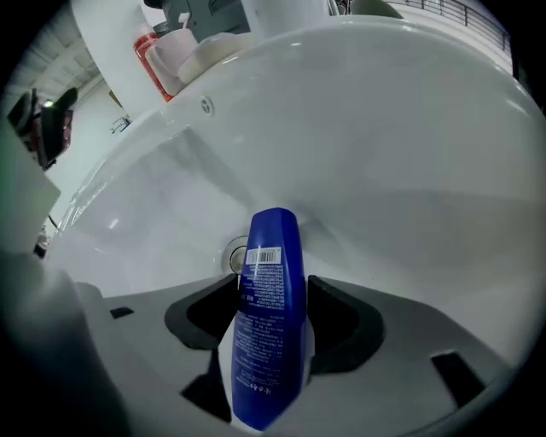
**Which is farther from the spot the photo was taken from, point 209,192 or the spot seen at 234,255?**
Point 209,192.

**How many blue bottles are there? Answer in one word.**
One

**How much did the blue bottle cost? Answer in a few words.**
Can't tell from the photo.

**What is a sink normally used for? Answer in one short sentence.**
It is used for washing things, such as hands or dishes, with water.

**Can you tell how far the blue bottle seen at 268,281 is from the camera in centimetres?**
8.3 centimetres.

